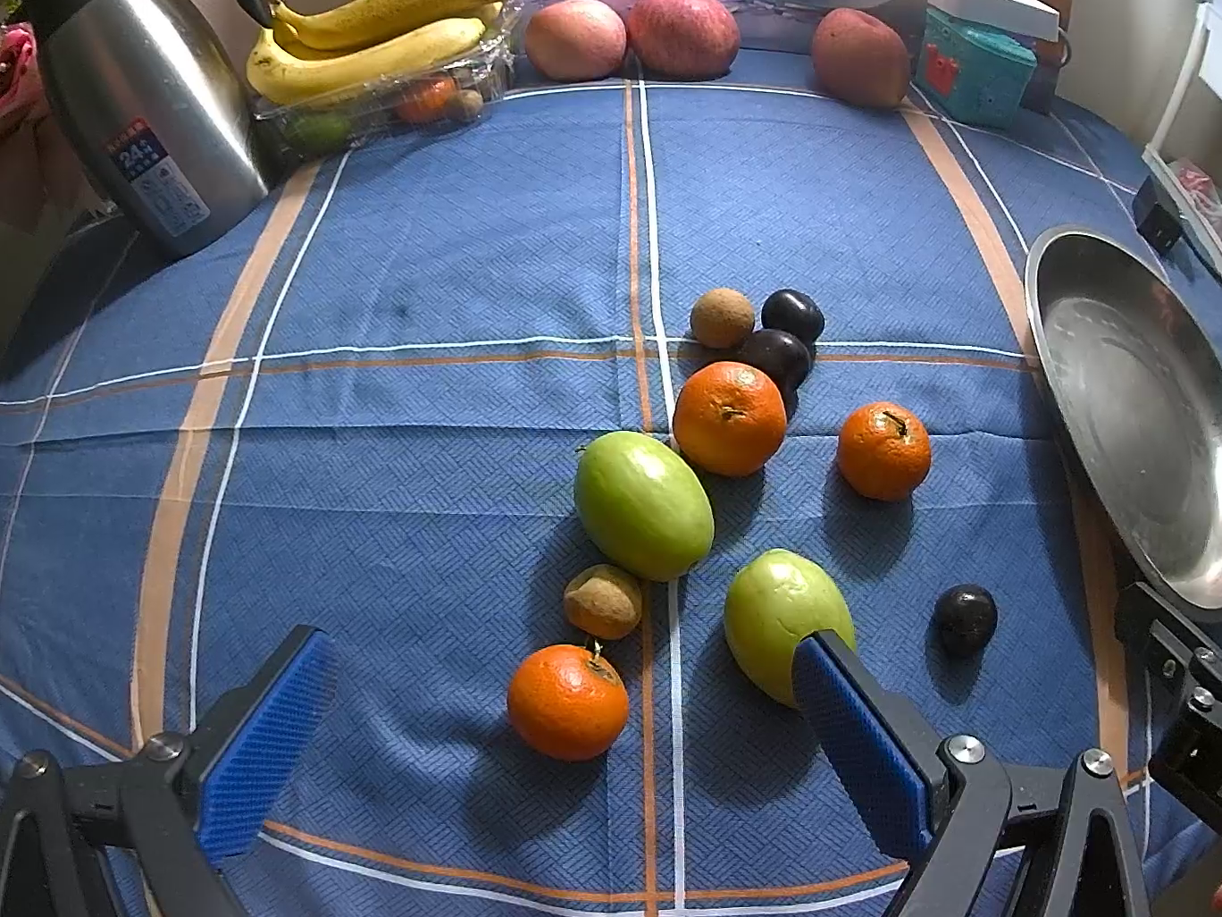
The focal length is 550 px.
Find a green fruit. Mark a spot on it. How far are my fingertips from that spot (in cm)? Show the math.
Where the fingertips would meet: at (558, 611), depth: about 13.1 cm
Green fruit: at (641, 502), depth: about 16.0 cm
Ahead = object depth - fingertip depth = 16.0 - 13.1 = 2.9 cm
Right of the fingertips: about 2.5 cm
Down from the fingertips: about -2.5 cm
Straight-line distance = sqrt(ahead^2 + right^2 + down^2) = sqrt(2.9^2 + 2.5^2 + (-2.5)^2) = 4.6 cm
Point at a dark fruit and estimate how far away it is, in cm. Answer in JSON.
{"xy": [964, 615], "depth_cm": 14.7}
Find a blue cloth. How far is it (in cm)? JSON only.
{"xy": [472, 300], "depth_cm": 24.4}
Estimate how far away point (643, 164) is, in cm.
27.0
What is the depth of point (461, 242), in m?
0.258
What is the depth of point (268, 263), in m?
0.282
